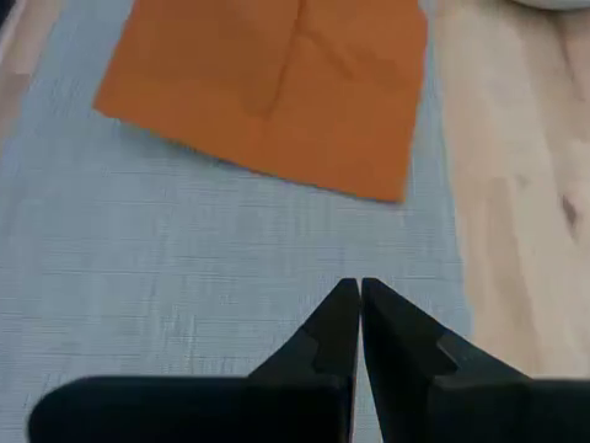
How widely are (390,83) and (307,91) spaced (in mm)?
73

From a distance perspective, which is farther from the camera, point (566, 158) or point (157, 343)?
point (566, 158)

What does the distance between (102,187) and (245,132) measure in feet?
0.383

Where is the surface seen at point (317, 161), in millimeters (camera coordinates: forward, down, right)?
(320, -48, 19)

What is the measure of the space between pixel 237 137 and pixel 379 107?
120 mm

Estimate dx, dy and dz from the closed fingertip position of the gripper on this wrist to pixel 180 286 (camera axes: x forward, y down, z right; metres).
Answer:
(0.170, 0.025, -0.096)

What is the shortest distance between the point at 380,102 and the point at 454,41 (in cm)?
12.8

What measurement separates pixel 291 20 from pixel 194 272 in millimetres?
251

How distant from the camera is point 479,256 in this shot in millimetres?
289

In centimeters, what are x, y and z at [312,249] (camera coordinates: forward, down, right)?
(29.0, 2.0, 1.3)

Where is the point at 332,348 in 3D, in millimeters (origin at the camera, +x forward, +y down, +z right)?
(65, 21, 6)

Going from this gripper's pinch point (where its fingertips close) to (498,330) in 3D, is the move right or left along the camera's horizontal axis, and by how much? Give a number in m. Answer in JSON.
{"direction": "right", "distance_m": 0.124}

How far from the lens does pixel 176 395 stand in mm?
35

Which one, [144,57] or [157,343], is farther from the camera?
[144,57]

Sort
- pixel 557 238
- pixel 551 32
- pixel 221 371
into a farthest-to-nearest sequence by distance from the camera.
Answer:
pixel 551 32, pixel 557 238, pixel 221 371

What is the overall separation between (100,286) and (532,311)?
303 millimetres

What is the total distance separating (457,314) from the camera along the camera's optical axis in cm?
27.1

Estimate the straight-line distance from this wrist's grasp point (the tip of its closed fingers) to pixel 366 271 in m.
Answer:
0.180

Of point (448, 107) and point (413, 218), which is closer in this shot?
point (413, 218)

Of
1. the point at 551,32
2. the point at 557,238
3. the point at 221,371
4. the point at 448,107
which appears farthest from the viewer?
the point at 551,32

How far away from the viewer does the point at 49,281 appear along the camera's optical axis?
0.914 ft

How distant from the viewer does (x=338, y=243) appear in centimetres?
29.3

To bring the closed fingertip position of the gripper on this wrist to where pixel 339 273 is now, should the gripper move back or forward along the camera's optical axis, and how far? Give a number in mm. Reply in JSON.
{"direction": "forward", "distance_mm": 174}

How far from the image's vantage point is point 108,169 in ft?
1.040

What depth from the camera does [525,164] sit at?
12.81 inches

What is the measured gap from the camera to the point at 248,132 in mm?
329

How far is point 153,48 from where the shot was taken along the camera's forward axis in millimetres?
317
